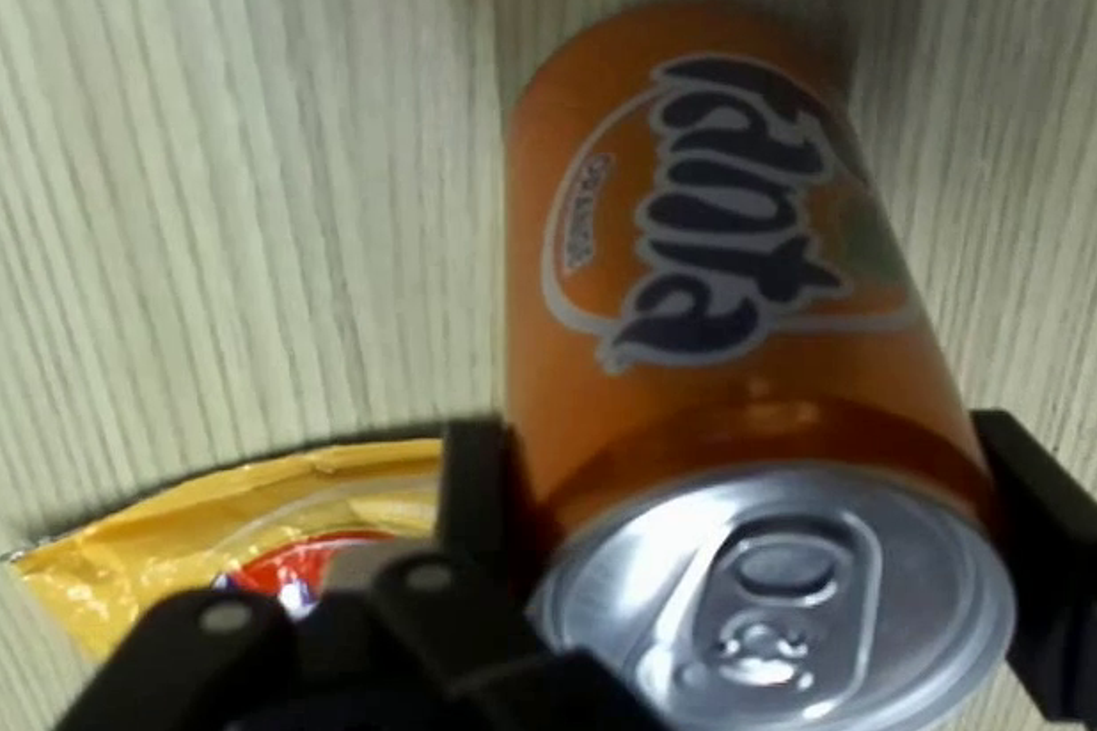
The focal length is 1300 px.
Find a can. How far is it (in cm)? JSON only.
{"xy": [742, 439], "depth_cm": 13.2}
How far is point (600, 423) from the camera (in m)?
0.142
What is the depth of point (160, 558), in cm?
27.4
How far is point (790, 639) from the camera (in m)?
0.143
